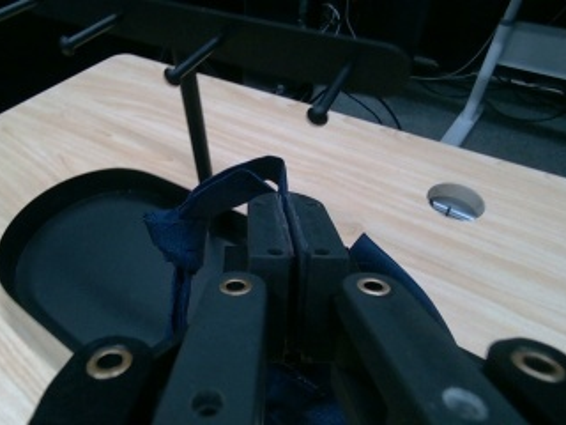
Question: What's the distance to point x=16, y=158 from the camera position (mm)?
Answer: Around 416 millimetres.

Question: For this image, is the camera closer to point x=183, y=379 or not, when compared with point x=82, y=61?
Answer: Yes.

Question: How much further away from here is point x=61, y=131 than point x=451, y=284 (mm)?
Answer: Around 147 millimetres.

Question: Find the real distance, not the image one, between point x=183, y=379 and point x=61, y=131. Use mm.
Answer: Around 495 millimetres.

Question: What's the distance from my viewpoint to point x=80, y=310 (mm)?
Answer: Around 280 millimetres.

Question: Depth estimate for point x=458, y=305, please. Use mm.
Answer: Around 292 millimetres.

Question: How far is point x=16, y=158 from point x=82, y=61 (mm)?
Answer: Around 925 millimetres.

